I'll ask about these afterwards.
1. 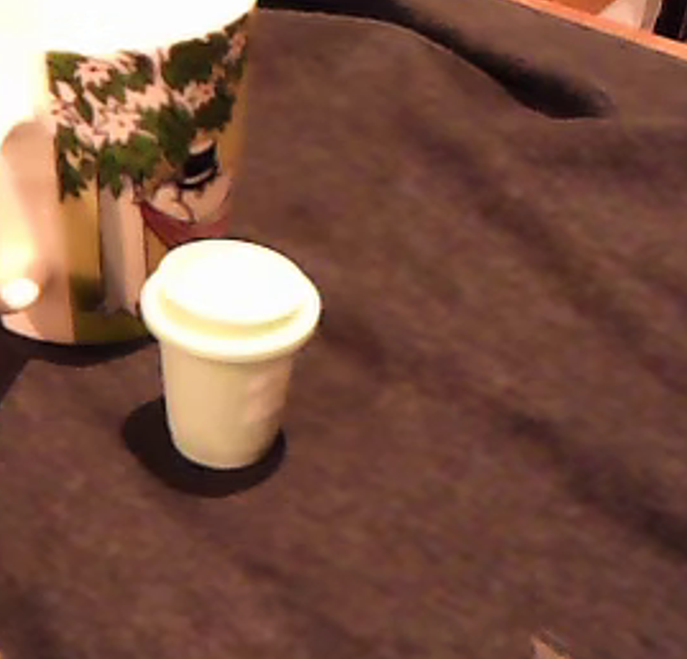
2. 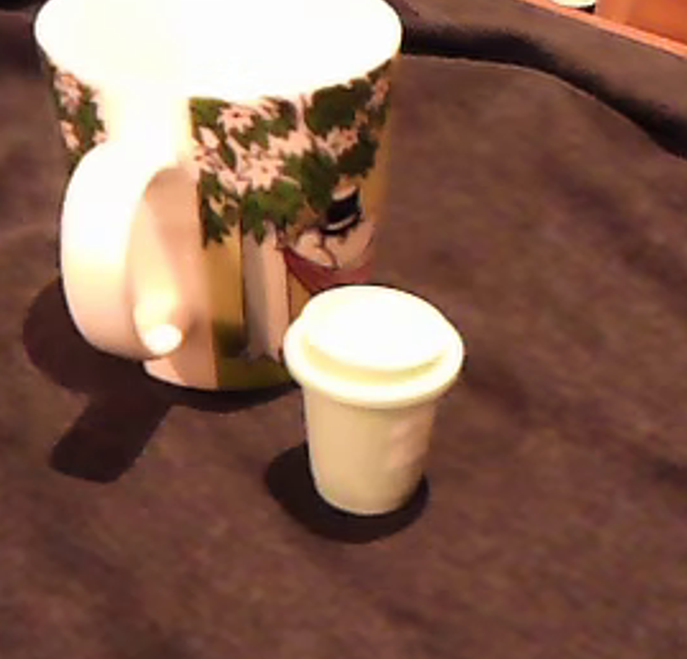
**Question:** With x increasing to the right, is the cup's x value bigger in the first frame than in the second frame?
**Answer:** no

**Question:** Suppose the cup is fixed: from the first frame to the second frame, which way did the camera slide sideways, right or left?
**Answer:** left

